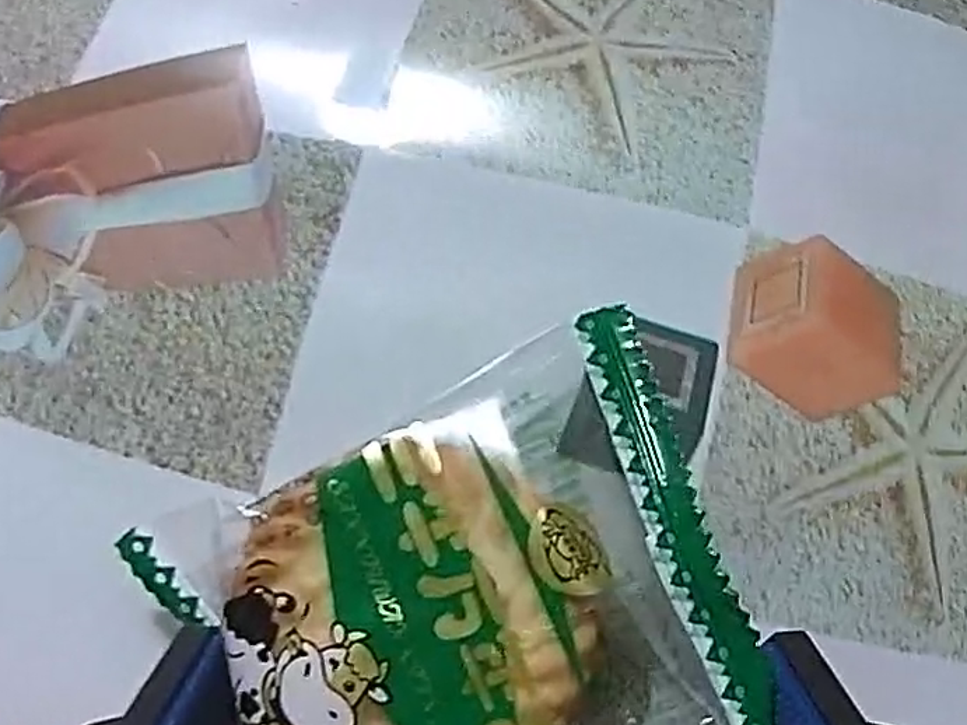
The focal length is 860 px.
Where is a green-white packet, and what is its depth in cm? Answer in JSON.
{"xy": [465, 612], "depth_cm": 10.6}
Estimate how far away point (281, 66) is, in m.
0.147
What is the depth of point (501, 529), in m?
0.109
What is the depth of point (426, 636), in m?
0.106
